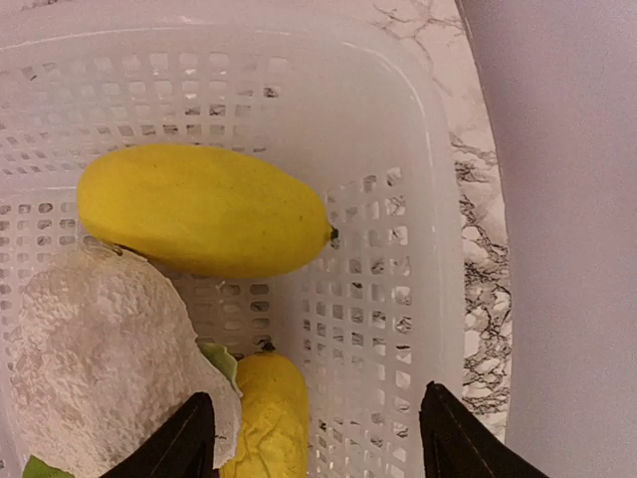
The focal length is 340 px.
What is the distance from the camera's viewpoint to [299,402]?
0.479ft

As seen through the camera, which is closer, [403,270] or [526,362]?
[403,270]

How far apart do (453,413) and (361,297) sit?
0.215 ft

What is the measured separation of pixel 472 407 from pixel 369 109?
0.775ft

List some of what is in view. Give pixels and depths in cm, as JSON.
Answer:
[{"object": "basket", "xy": [398, 179], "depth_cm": 11.6}, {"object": "cauliflower", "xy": [90, 367], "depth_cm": 8.3}]

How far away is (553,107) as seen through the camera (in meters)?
0.211

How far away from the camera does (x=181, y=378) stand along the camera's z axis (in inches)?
3.82

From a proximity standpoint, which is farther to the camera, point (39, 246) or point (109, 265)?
point (39, 246)

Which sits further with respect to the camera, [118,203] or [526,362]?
[526,362]

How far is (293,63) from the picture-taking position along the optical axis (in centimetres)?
10.6

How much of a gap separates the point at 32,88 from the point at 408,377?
0.176 metres

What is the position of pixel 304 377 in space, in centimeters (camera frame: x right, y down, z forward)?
(-0.3, 7.4, 17.0)

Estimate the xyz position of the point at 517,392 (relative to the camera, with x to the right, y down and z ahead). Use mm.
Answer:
(180, 136, 240)

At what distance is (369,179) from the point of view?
0.129 metres

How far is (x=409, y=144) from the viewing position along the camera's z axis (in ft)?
0.363

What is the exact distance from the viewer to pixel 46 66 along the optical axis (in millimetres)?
85

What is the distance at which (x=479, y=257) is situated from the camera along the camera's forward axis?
0.233m

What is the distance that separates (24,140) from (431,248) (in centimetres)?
17.9
